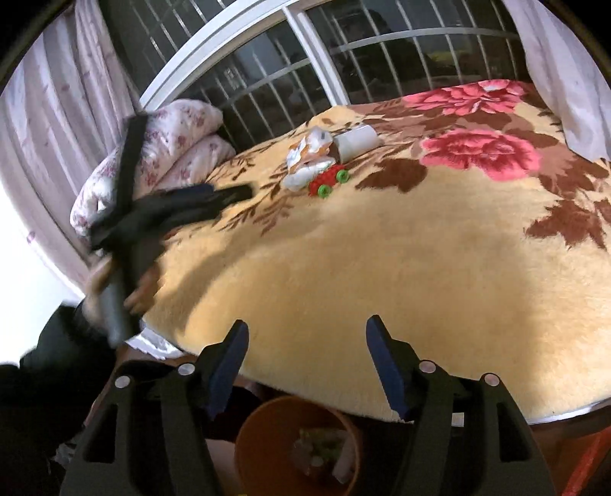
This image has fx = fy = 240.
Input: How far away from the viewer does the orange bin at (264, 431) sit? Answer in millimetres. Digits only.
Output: 385
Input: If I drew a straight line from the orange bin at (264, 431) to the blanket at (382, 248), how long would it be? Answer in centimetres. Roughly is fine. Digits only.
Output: 43
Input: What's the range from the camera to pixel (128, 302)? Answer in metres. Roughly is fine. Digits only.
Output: 0.17
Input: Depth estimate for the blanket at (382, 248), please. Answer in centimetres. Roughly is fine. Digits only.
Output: 20
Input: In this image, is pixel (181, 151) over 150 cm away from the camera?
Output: no
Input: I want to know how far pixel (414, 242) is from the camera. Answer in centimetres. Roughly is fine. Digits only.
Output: 19
